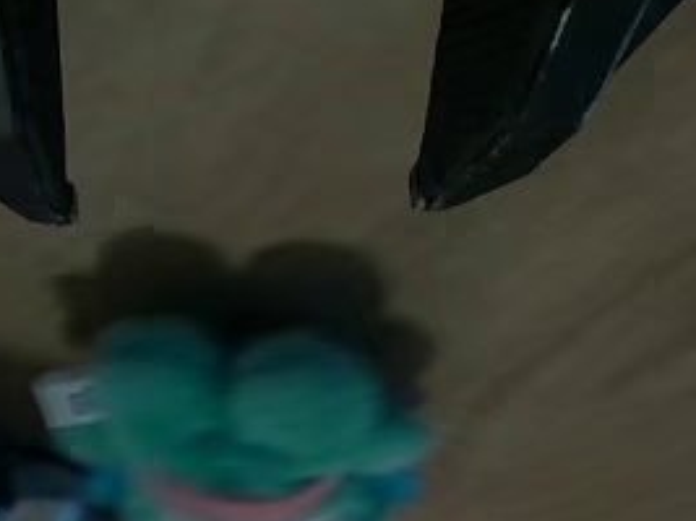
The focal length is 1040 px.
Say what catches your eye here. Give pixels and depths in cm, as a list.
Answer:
- teal plush toy (233, 412): 23.4 cm

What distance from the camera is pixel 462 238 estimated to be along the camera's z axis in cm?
21.8

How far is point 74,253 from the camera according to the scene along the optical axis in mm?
230

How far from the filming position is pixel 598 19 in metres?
0.080

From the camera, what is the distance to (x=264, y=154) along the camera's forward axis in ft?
0.670

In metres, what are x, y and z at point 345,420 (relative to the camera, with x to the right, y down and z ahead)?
(-0.001, 0.036, 0.234)

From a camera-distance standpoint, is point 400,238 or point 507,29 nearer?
point 507,29

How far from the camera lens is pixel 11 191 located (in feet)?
0.292

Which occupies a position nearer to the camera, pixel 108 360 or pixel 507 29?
pixel 507 29

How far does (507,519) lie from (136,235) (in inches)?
6.07

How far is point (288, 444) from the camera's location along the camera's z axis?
0.771 ft

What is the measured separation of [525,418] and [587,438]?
1.9 cm

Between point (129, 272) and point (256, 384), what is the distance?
3.9 cm

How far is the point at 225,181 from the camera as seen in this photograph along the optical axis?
210 mm

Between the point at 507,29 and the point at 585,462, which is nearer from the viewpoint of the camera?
the point at 507,29

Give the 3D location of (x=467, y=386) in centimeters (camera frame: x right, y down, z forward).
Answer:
(2.8, 3.1, 25.7)

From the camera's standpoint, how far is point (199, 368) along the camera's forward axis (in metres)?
0.233

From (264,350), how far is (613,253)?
0.075 m
